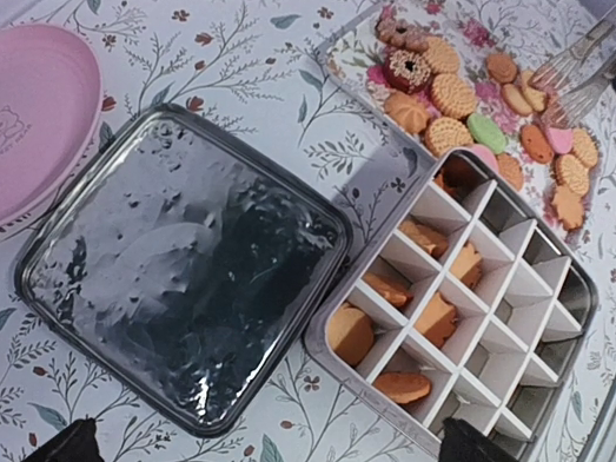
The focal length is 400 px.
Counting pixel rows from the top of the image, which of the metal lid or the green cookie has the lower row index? the green cookie
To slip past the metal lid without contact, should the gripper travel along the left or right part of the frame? right
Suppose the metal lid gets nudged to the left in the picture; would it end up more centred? no
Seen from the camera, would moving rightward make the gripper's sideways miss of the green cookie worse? no
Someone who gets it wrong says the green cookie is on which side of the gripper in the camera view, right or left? left
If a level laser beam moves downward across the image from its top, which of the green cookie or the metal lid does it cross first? the green cookie
